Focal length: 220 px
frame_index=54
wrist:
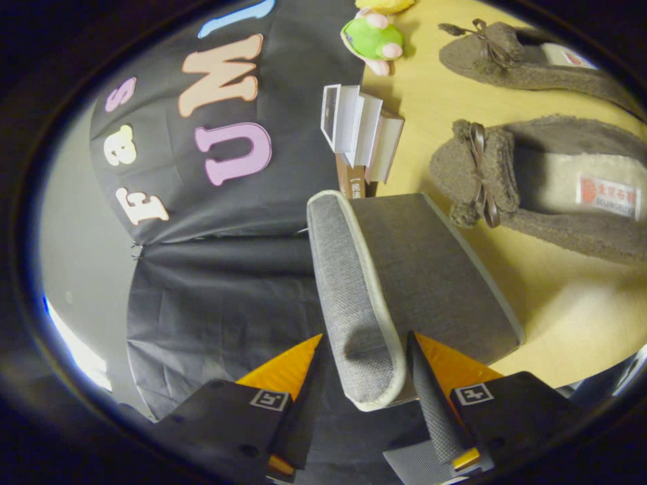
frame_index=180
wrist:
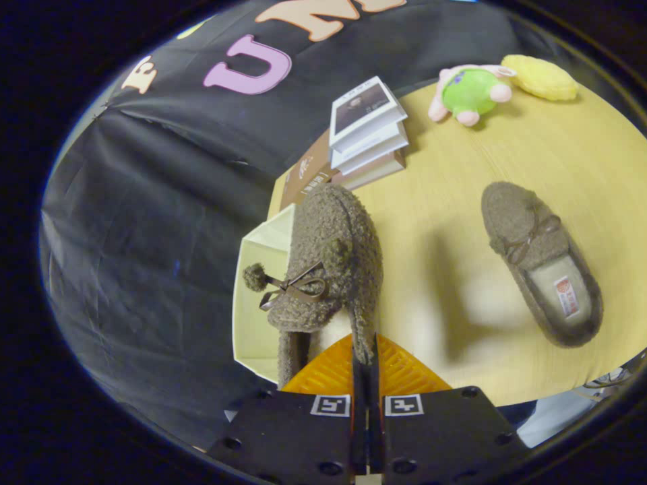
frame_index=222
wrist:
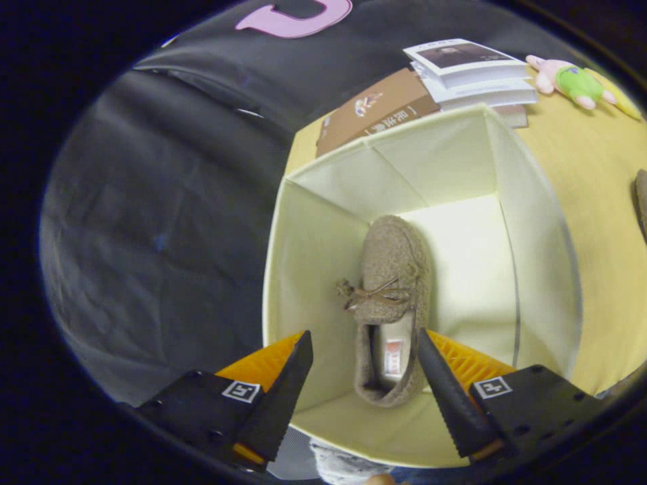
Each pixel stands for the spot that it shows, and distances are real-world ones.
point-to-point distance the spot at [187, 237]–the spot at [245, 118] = 56.1 centimeters
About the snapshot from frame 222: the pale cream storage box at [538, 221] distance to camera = 7.8 centimeters
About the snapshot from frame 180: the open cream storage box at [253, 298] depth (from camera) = 41.9 centimeters
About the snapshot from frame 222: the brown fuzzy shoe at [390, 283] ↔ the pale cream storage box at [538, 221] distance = 15.6 centimeters
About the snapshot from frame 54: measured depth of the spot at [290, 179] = 99.5 centimeters
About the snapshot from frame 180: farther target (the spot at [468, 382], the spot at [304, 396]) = the spot at [468, 382]
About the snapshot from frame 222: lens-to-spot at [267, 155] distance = 79.4 centimeters
